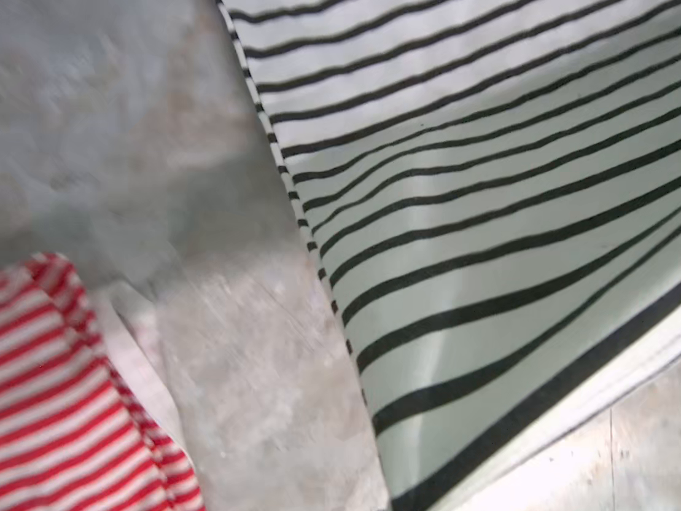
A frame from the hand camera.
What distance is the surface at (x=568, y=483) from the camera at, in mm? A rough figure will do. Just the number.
222
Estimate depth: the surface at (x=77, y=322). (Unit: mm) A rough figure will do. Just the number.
194
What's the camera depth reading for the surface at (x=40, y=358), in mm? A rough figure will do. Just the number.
180
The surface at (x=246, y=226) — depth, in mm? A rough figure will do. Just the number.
228
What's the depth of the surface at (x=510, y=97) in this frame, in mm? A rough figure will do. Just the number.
227
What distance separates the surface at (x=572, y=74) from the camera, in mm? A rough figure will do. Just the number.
227
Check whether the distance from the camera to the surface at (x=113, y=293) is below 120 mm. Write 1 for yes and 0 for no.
0
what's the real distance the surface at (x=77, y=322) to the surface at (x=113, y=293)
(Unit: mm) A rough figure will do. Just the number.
27
